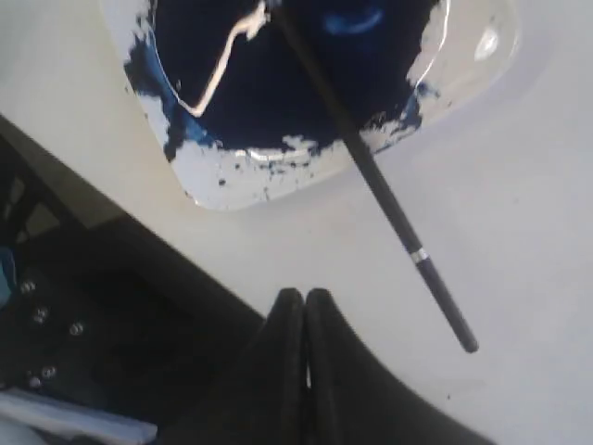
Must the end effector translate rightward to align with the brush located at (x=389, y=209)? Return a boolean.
true
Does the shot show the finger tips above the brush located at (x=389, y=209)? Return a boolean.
false
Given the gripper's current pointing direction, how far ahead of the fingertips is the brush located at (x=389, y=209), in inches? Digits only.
6.5
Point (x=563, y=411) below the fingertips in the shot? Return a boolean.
true
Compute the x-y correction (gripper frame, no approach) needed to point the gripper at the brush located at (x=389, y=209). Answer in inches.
2.3 right / 1.2 down
